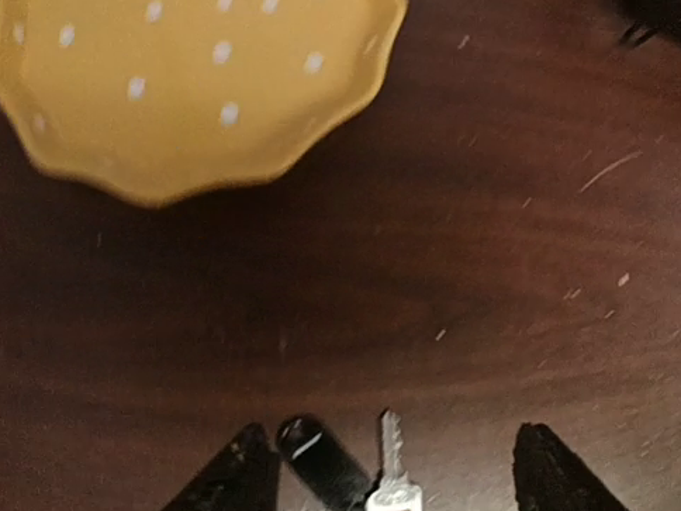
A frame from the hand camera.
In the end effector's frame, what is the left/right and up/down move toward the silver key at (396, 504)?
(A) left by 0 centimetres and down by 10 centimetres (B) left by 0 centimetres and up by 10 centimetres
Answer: A
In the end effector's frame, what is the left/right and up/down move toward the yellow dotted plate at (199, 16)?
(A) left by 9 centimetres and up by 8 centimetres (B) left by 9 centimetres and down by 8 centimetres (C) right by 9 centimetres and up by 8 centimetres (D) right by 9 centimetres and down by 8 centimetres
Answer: A
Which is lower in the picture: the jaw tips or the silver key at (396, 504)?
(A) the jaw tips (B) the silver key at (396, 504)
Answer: B
